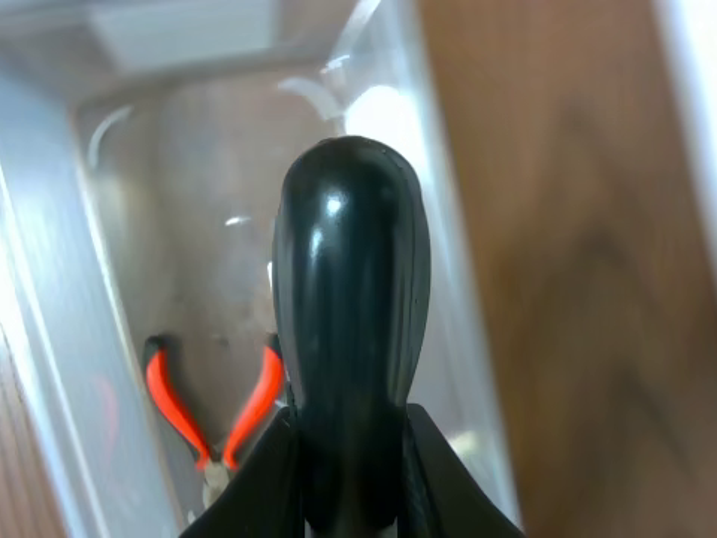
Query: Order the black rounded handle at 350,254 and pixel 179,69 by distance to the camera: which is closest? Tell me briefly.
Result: Should be the black rounded handle at 350,254.
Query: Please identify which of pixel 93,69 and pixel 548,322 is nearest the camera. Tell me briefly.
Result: Should be pixel 93,69.
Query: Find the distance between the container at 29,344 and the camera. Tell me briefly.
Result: It's roughly 10.9in from the lens.
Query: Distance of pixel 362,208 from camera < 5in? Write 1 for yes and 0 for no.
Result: 1
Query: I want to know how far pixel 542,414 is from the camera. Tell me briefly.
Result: Around 13.9in.
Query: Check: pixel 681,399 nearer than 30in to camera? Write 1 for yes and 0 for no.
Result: 1
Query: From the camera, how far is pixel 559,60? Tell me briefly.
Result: The camera is 13.7in from pixel 559,60.
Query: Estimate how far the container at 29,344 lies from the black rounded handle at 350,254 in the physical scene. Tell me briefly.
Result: Best guess: 11.2in.
